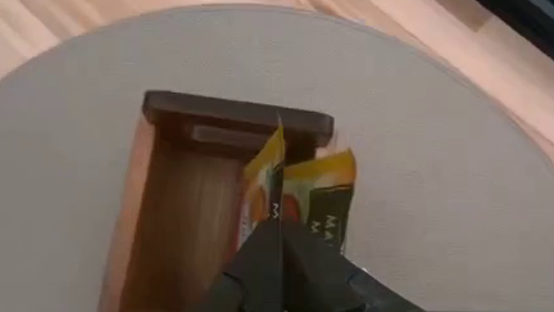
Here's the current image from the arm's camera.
point x=146, y=87 depth estimate = 21.4 centimeters
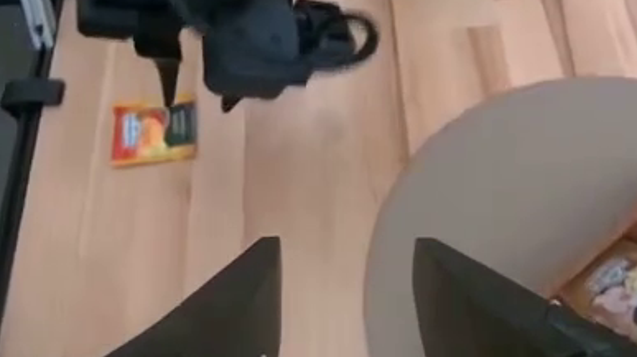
point x=552, y=198 depth estimate = 41.7 centimeters
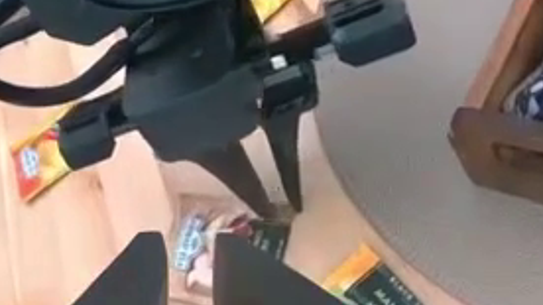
point x=248, y=205 depth estimate = 36.4 centimeters
